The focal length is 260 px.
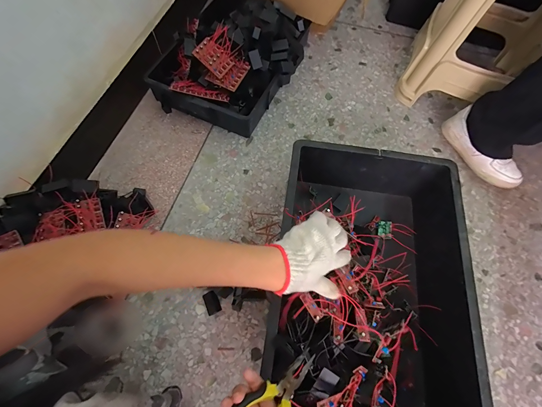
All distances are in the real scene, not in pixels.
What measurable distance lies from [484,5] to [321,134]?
471 mm

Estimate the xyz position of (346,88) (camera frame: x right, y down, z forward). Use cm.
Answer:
(26.0, -39.7, 89.6)

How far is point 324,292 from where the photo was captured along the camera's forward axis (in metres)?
0.385

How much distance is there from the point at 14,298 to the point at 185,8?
103.4 centimetres

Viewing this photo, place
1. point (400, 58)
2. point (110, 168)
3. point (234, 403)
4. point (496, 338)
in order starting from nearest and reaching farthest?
1. point (234, 403)
2. point (496, 338)
3. point (110, 168)
4. point (400, 58)

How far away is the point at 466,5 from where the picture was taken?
64.3 cm

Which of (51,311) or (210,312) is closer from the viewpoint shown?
(51,311)

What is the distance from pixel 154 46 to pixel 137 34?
6.1 centimetres

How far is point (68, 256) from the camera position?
22.0cm

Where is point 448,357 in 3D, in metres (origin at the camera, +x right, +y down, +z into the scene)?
(0.349, 0.302, 0.512)

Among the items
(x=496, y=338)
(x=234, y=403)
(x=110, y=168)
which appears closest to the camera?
(x=234, y=403)

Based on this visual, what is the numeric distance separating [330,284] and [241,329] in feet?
0.972

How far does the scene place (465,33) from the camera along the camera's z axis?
2.192 feet

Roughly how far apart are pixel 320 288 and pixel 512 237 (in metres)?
0.652

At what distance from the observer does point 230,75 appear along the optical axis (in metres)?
0.734

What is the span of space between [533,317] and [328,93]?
81.4cm

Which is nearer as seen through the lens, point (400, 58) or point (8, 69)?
point (8, 69)

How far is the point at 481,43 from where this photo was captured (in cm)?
98.8

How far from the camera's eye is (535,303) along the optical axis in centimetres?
62.8

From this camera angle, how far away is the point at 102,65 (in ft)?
2.158

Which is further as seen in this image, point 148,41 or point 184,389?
point 148,41

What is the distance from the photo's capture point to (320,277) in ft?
1.248

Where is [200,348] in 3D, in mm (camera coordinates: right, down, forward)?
(-153, 314, 564)
